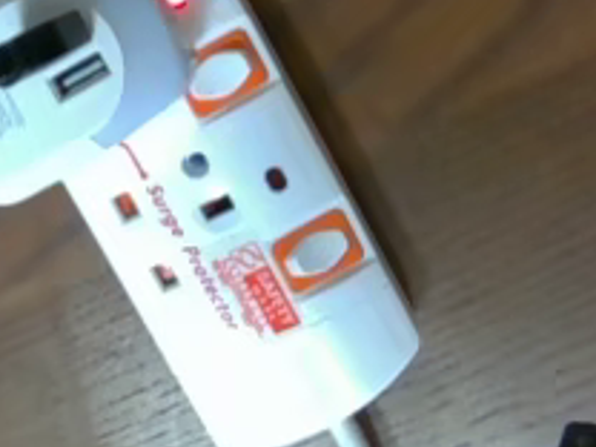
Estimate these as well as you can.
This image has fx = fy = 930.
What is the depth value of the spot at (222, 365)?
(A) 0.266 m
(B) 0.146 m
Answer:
A
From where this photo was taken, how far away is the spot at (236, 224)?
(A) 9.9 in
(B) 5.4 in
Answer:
A
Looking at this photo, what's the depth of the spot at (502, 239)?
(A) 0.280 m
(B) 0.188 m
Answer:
A
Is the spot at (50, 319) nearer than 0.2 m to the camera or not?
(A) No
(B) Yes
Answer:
A
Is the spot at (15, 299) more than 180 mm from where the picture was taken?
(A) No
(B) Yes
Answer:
B
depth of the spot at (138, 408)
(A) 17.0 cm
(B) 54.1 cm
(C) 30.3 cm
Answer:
C
